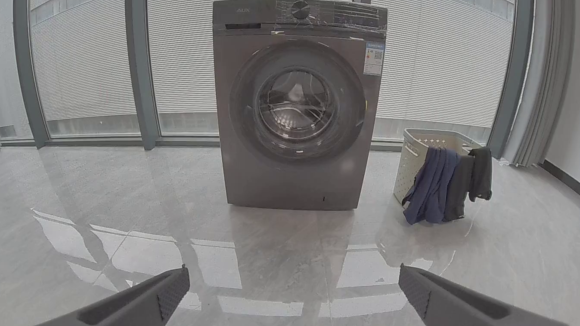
Judging from the image, how far is the laundry basket seen at 417,146 from the washing machine seen at 296,66? Roughly is fine.
595 mm
the washing machine how wide
Roughly is fine.
575 mm
which is nearer, the laundry basket or the washing machine
The washing machine
